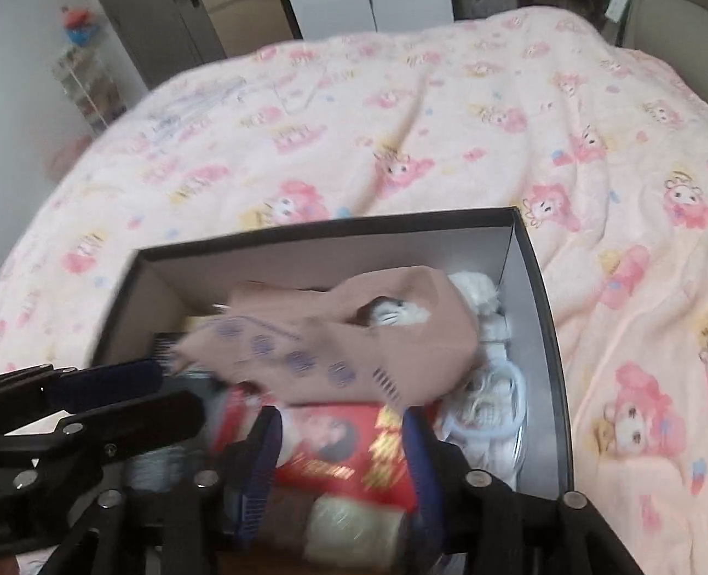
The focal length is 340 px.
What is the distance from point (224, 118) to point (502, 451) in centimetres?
72.5

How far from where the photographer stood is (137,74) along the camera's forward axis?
190.1 centimetres

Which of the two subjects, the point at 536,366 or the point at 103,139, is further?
the point at 103,139

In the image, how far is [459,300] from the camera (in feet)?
0.619

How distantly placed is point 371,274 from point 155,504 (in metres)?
0.186

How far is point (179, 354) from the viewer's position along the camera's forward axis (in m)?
0.205

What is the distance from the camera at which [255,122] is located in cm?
54.6

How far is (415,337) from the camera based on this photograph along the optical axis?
187mm

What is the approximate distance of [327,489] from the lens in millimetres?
163

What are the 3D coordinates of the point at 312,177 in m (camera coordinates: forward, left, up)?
(0.400, 0.050, 0.137)

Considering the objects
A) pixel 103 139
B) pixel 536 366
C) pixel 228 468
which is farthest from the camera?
pixel 103 139

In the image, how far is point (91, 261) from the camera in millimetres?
409

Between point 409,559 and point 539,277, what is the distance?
16.7 centimetres

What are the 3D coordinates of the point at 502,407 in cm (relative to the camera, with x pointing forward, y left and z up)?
(17.5, -8.8, -6.8)

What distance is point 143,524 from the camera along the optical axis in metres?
0.053

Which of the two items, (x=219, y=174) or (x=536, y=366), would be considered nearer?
(x=536, y=366)

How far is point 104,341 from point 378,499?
220mm
